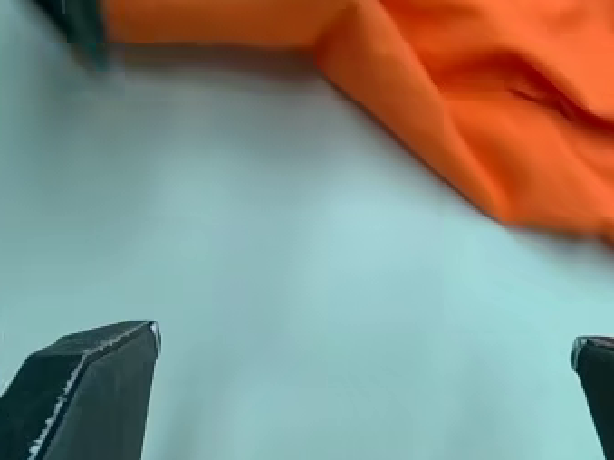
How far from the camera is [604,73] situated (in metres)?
0.21

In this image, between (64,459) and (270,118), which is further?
(270,118)

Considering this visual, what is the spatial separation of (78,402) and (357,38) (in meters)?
0.15

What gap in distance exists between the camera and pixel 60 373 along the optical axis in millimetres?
71

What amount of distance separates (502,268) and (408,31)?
73 millimetres

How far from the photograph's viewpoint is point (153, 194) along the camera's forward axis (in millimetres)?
192

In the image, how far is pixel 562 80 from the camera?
0.672 feet

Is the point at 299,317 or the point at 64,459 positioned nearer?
the point at 64,459

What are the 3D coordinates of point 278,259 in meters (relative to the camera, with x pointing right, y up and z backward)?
(-0.008, -0.008, -0.193)

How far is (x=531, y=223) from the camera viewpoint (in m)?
0.21

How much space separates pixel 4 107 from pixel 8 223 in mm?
32

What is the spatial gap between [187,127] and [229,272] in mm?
42

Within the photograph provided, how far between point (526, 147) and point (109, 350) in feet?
0.51

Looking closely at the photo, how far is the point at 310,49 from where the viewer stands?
0.21 meters

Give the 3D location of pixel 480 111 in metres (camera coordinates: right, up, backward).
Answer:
(0.050, 0.034, -0.209)

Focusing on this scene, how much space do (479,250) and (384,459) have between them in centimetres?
6.7

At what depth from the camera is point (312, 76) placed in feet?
0.70

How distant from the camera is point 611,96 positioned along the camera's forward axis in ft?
0.68

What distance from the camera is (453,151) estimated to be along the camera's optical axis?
0.20 metres

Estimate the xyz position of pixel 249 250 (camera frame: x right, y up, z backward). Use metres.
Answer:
(-0.015, -0.006, -0.193)

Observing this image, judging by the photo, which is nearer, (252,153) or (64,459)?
(64,459)
